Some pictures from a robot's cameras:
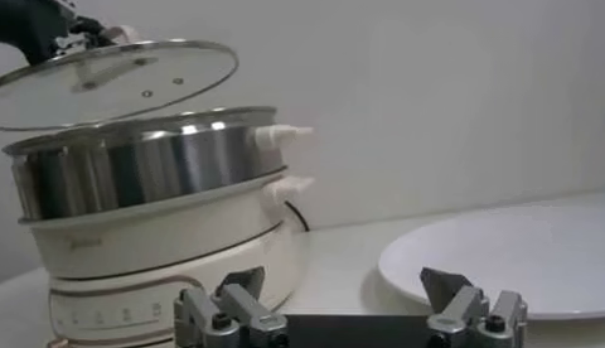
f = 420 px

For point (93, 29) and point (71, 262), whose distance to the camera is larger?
Point (93, 29).
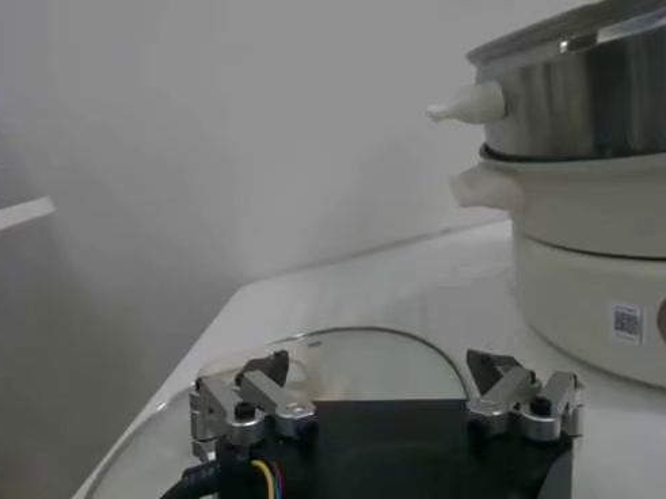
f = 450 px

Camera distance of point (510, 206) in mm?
291mm.
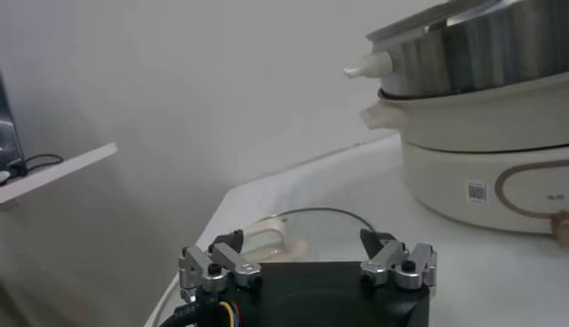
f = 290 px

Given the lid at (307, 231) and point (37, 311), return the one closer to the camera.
The lid at (307, 231).
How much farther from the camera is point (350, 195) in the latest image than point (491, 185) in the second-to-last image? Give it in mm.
180mm.
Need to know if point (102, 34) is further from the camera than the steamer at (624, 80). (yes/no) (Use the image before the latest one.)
Yes.
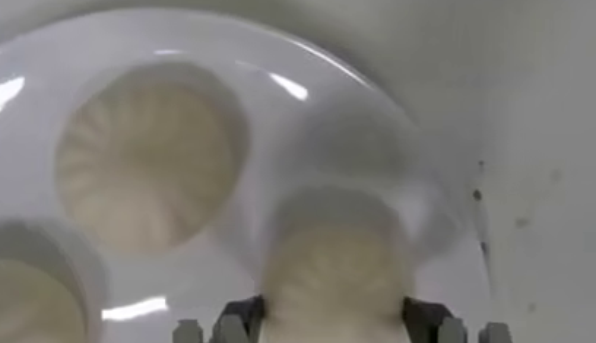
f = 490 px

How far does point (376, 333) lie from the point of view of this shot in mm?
226mm.
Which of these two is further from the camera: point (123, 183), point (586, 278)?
Point (586, 278).
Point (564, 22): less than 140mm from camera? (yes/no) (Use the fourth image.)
No.
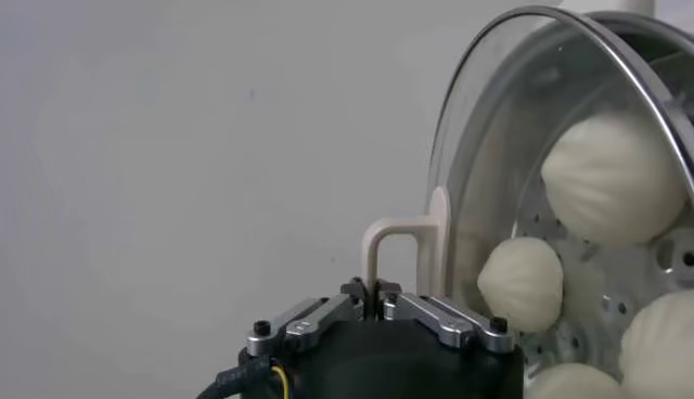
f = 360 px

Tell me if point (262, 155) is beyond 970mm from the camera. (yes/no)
No.
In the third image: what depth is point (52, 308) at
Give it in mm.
943mm.
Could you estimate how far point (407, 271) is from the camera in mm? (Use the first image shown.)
444mm.
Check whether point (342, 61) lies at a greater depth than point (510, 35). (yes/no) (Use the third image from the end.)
Yes.
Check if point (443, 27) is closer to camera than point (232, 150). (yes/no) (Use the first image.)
No.
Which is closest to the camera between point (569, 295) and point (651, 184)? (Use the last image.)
Point (651, 184).
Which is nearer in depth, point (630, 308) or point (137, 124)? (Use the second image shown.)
Point (630, 308).
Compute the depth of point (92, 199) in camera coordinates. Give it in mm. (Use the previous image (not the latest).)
215mm.
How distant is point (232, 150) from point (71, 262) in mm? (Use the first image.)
177mm.
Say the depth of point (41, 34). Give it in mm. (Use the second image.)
630mm.
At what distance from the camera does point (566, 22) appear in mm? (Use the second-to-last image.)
280mm.
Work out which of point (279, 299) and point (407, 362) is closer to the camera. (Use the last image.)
Point (407, 362).
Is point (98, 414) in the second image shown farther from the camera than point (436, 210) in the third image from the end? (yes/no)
Yes.
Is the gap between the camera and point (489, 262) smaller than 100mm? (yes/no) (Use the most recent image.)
No.
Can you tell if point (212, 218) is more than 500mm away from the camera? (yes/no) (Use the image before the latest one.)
No.
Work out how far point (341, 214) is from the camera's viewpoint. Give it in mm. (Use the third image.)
427mm.
